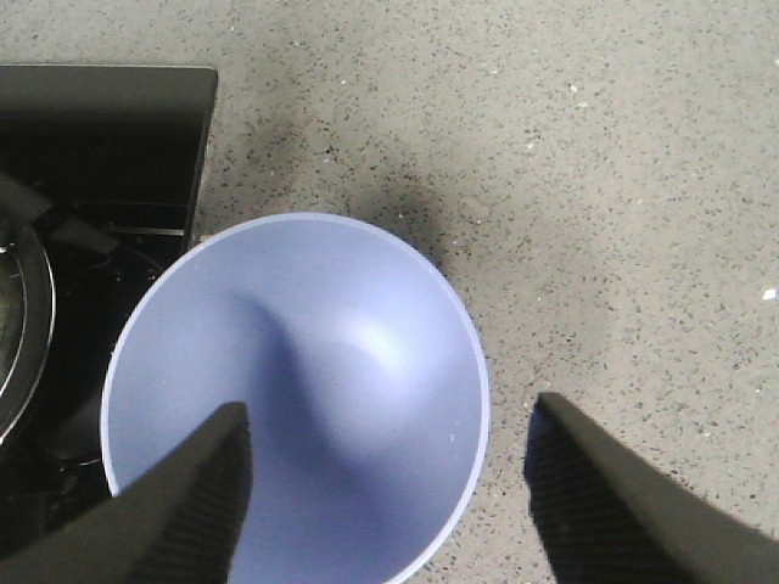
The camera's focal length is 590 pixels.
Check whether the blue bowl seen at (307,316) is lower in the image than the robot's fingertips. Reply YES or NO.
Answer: NO.
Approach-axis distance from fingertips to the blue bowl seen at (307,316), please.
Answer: 16 centimeters forward.
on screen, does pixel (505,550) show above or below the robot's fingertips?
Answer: Below.
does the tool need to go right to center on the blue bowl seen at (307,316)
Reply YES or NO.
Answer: NO
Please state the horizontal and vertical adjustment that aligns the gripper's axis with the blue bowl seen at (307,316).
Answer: 4 centimeters left, 4 centimeters down.
